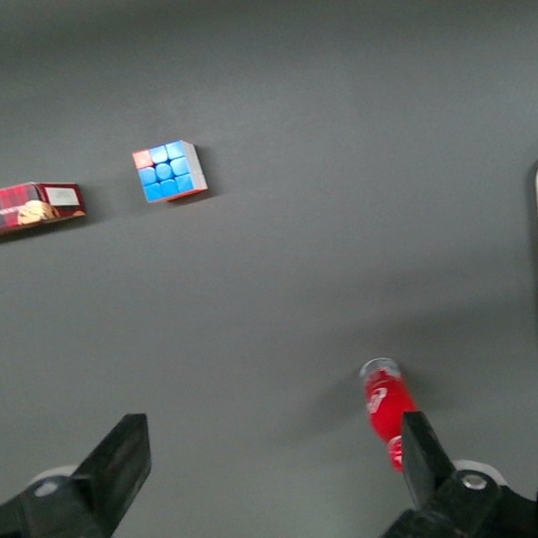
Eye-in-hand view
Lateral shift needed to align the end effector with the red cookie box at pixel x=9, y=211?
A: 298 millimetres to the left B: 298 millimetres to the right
A: 298 millimetres to the left
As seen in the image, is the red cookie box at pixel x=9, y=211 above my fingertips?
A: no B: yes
B: yes
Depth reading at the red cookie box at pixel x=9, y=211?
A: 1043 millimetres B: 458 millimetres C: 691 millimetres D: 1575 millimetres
B: 458 millimetres
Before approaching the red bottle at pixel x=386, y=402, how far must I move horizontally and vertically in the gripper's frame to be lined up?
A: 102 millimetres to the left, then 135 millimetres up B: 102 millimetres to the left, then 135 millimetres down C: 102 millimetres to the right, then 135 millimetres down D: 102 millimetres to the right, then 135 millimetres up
C: 102 millimetres to the right, then 135 millimetres down
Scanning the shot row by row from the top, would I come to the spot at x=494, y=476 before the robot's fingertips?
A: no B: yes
A: no
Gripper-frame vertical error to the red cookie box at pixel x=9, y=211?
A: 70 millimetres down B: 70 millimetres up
B: 70 millimetres up
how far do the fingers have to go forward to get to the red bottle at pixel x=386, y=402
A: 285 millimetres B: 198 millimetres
A: 285 millimetres
